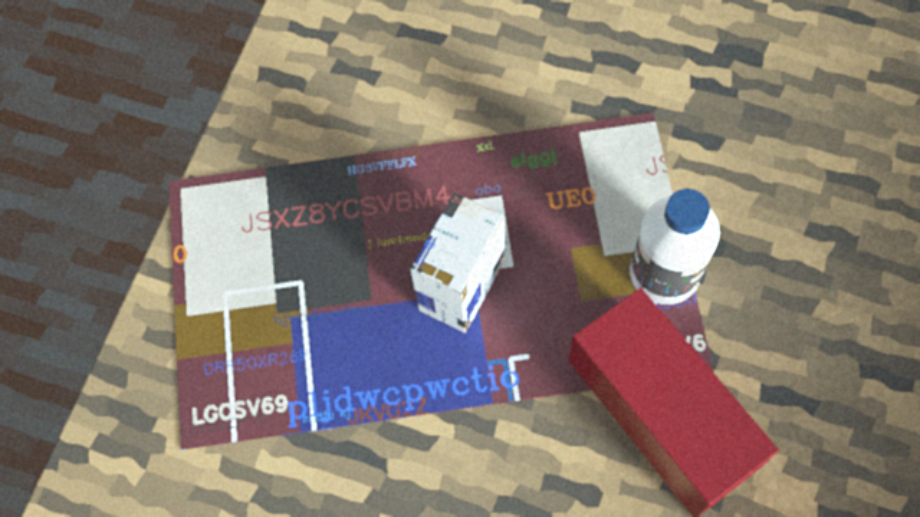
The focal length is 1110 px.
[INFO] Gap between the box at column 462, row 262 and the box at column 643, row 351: 8 cm
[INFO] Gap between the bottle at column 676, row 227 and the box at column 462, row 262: 10 cm
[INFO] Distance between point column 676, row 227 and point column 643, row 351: 9 cm
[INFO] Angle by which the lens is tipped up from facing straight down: 22 deg
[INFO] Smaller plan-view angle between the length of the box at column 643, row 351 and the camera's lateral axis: 54 deg
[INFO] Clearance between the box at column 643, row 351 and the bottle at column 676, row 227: 2 cm
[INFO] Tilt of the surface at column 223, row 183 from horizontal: 0 deg
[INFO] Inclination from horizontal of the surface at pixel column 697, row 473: 1 deg
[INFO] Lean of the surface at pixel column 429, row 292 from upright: 0 deg
